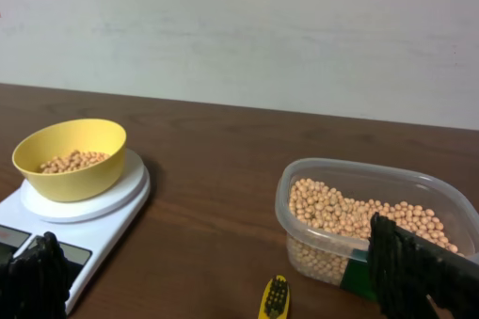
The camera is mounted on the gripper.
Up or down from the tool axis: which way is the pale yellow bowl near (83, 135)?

down

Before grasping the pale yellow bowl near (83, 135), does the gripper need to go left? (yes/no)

yes

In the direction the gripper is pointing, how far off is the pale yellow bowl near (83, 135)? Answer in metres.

0.286 m

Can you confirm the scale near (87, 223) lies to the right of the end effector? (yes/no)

no

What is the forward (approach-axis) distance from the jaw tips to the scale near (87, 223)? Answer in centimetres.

18.2 cm

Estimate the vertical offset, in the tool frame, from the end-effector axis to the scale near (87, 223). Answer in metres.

down by 0.131 m

